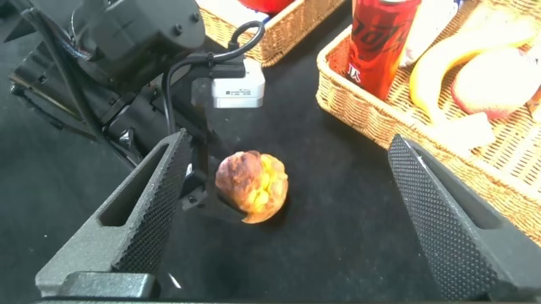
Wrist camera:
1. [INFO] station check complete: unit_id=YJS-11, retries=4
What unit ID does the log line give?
YJS-11
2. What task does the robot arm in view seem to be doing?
Picking up a round baked item
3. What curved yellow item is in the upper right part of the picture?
A banana
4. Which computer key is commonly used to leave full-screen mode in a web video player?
The Escape key
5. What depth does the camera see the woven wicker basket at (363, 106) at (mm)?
297 mm
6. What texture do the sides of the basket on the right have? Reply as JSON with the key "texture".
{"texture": "woven"}
